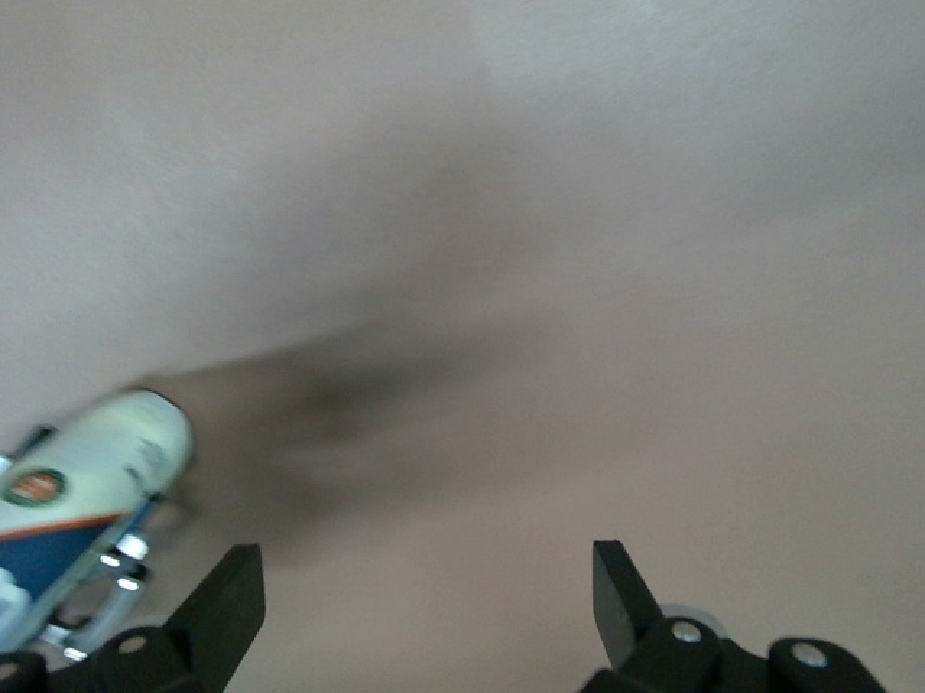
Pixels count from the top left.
(1) Are my fingertips within 20 inches of the can @ column 94, row 468? (Y/N)
Solution: Y
